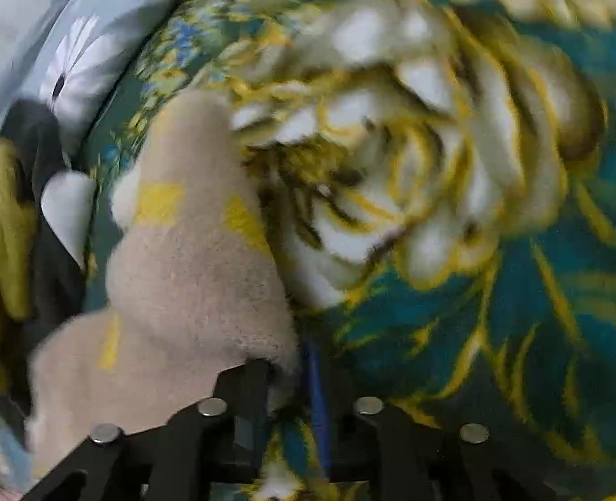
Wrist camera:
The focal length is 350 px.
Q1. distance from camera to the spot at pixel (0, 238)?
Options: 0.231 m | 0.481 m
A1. 0.231 m

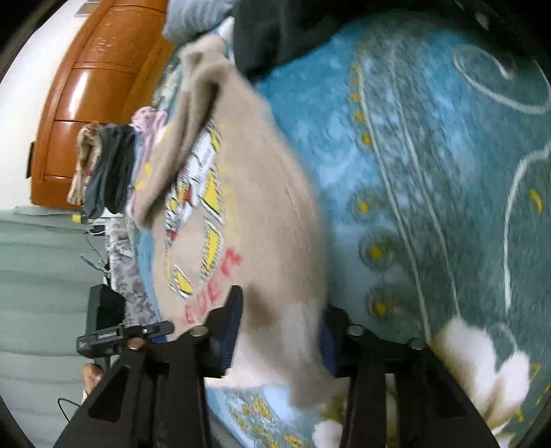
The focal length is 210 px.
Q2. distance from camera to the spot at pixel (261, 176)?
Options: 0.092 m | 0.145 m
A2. 0.145 m

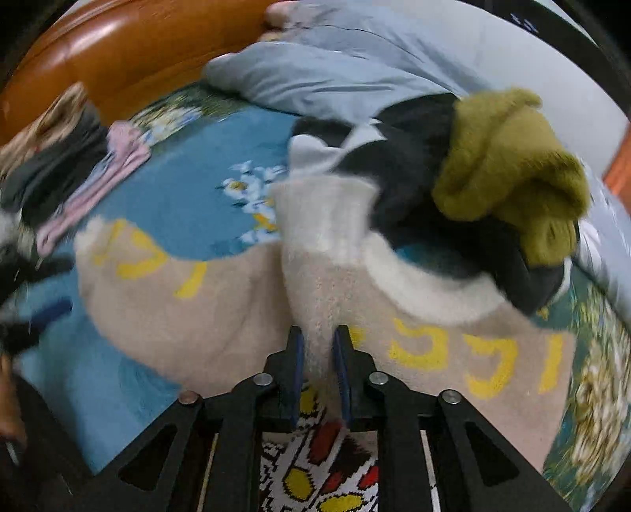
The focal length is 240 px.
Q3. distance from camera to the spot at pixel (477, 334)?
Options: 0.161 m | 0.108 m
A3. 0.161 m

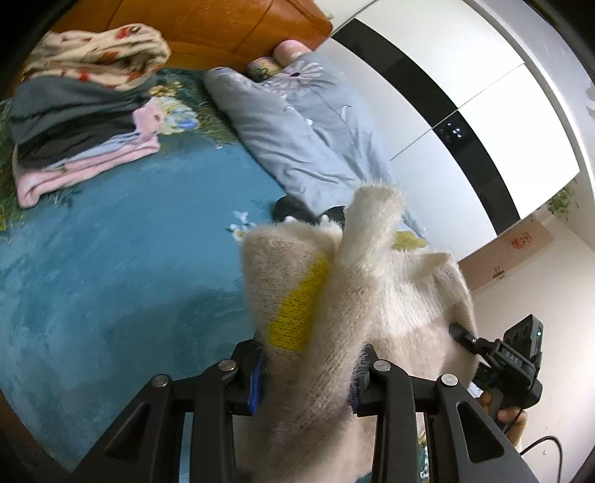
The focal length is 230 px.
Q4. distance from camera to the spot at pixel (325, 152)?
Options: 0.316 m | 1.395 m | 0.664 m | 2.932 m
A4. 0.664 m

